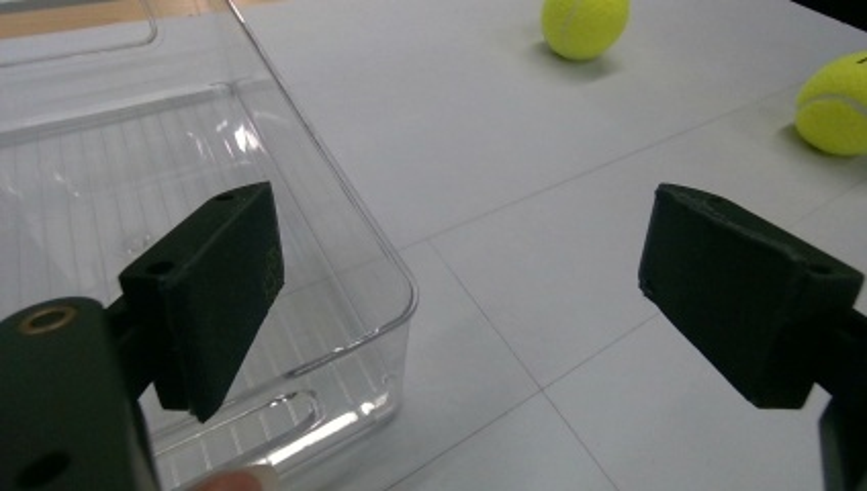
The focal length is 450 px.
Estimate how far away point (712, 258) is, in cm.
8.1
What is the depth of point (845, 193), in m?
0.29
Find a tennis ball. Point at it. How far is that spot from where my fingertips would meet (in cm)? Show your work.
Where the fingertips would meet: pixel (452, 226), depth ~ 10.8 cm
Tennis ball: pixel (833, 97), depth ~ 28.2 cm
Forward = object depth - fingertip depth = 28.2 - 10.8 = 17.4 cm
Right of the fingertips ~ 25.1 cm
Down from the fingertips ~ -9.1 cm
Total distance = sqrt(forward**2 + right**2 + down**2) = sqrt(17.4**2 + 25.1**2 + (-9.1)**2) = 31.9 cm
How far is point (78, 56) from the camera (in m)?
0.31
